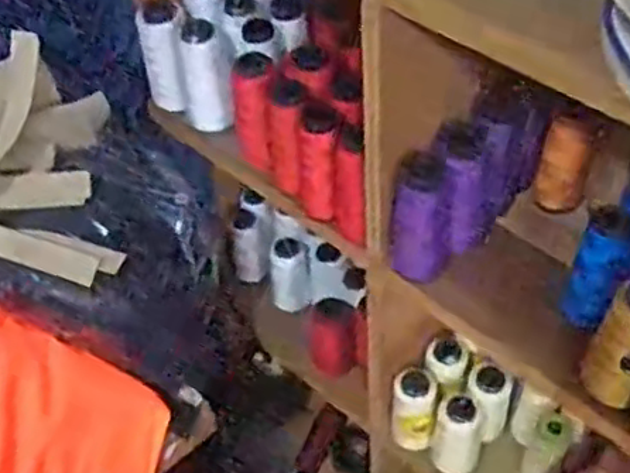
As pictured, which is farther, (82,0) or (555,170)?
(82,0)

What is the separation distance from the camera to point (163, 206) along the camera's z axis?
892 mm

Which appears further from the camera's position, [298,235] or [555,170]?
[298,235]

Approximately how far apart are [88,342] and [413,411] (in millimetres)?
357

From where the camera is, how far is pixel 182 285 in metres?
0.93

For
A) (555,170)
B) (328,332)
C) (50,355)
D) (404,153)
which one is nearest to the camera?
(404,153)

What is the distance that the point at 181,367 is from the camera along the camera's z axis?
97.2cm

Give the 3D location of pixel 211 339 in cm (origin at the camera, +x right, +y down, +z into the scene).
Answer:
(-12.7, 12.6, 99.8)

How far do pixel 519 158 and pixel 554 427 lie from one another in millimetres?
327

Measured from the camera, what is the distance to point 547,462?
87.0 cm

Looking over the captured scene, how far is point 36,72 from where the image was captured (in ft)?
2.73

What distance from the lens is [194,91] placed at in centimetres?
81.5

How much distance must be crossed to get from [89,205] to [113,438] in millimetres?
242

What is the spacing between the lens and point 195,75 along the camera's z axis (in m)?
0.80

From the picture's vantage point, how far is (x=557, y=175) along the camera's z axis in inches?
28.52

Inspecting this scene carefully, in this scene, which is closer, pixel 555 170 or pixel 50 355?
pixel 555 170

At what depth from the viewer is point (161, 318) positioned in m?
0.92

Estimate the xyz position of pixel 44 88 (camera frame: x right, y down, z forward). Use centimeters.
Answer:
(-27.7, -15.2, 84.0)

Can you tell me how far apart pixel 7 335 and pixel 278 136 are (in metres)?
0.33

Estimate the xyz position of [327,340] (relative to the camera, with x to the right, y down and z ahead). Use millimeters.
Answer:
(14, 124, 967)

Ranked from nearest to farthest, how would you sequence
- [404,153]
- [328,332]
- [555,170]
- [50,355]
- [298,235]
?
[404,153]
[555,170]
[50,355]
[328,332]
[298,235]

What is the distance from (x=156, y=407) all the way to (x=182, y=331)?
0.391 ft
